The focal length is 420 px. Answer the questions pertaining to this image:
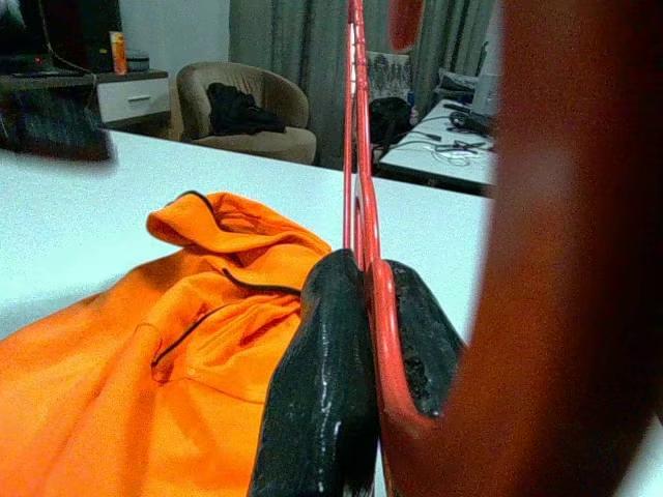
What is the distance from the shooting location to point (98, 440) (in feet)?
0.67

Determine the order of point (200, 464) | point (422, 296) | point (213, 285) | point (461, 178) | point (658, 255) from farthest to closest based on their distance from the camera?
point (461, 178), point (213, 285), point (200, 464), point (422, 296), point (658, 255)

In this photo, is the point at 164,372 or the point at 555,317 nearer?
the point at 555,317

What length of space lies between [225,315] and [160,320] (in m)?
0.05

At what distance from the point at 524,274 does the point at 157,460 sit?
0.23m

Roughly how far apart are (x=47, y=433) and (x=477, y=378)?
0.26 m

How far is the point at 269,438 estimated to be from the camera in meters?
0.06

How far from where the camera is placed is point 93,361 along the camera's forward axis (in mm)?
286

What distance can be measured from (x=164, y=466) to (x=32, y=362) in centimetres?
13.9

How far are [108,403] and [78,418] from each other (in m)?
0.03

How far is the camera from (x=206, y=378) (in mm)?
252

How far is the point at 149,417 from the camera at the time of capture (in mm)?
231

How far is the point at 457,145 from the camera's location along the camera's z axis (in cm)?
101.2

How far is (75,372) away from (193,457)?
11.6 centimetres

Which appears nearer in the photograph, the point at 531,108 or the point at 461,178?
the point at 531,108

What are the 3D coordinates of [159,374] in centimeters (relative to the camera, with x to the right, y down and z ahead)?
(-10.8, 8.1, 26.2)

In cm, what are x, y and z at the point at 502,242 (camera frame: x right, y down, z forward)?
(2.3, 0.0, 5.5)

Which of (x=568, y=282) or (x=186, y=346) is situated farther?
(x=186, y=346)

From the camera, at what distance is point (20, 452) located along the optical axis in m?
0.22

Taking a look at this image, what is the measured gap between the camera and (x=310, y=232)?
40.1cm

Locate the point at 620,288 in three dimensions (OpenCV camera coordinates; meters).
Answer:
(0.034, 0.005, 0.049)

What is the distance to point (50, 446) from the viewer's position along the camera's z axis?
0.22 metres

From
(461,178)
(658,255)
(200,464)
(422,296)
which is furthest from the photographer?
(461,178)
